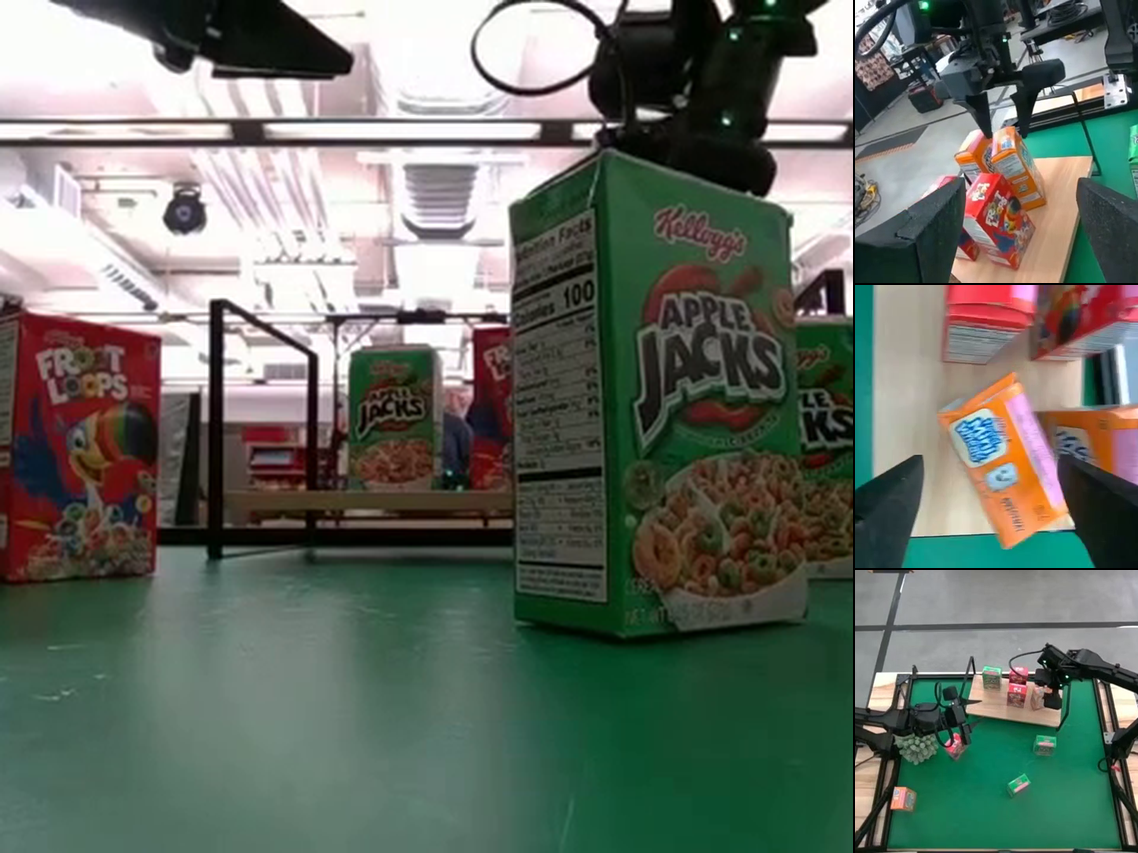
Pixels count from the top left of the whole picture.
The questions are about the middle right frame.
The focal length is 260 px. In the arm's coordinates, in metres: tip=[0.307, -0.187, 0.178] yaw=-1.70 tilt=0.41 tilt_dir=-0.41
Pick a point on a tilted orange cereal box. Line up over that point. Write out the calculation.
Tilted orange cereal box: at (1003, 462)
Spot straight below the gripper: (994, 467)
Error right in the picture ≈ 0.004 m
Error up in the picture ≈ 0.002 m
Picture right, in the arm's axes = (cos(yaw), sin(yaw)) = (cos(-1.70), sin(-1.70)) = (-0.129, -0.992)
Picture up, in the arm's axes = (-sin(yaw), cos(yaw)) = (0.992, -0.129)
Move = error right × picture right + error up × picture up = 0.004 × (-0.129, -0.992) + 0.002 × (0.992, -0.129) = (0.001, -0.004) m
Goal = tip + move = (0.307, -0.187) + (0.001, -0.004) = (0.308, -0.191) m
Distance to move = √(0.001² + (-0.004)²) = 0.004 m
Already lined up (within 0.02 m)? 0.004 < 0.02, so yes
